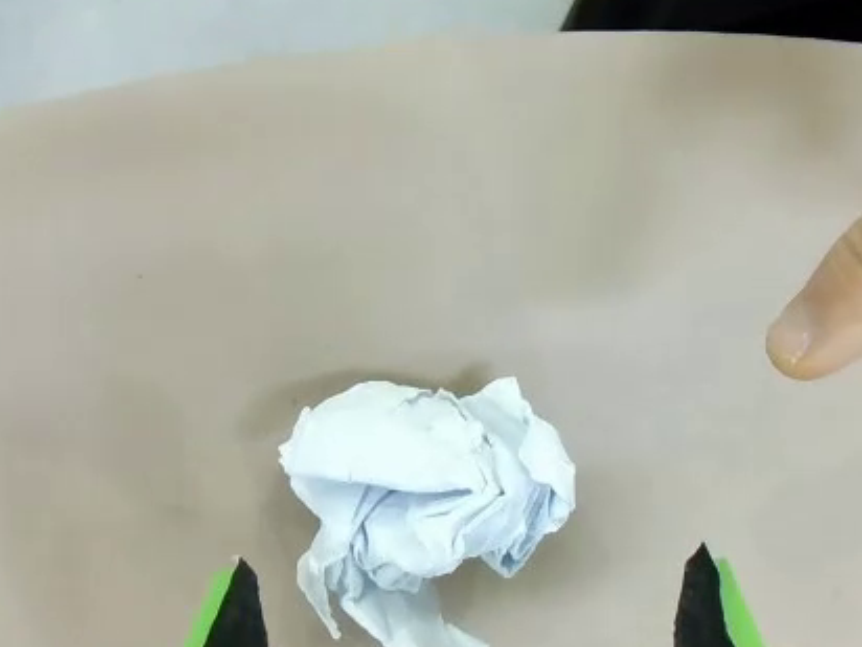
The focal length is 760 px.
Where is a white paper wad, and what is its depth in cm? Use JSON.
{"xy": [427, 497], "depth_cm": 13.7}
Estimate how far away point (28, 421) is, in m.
0.162
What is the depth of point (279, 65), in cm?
15.8
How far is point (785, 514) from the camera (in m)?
0.194
